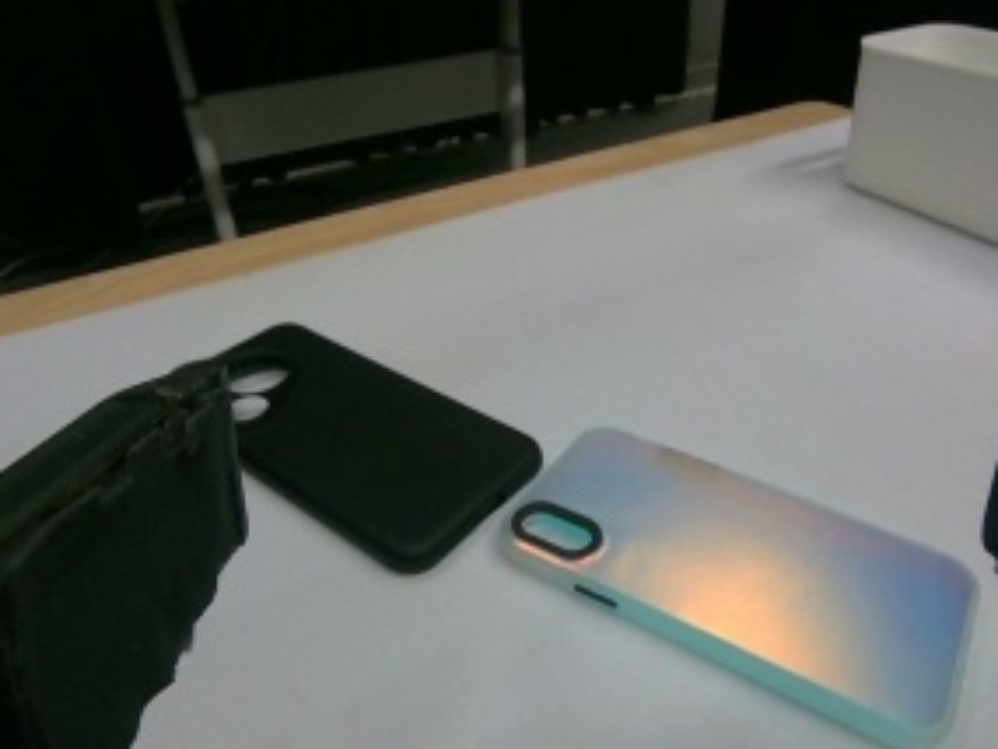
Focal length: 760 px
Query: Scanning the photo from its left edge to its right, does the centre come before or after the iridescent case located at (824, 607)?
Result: before
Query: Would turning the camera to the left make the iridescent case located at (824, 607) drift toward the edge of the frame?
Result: yes
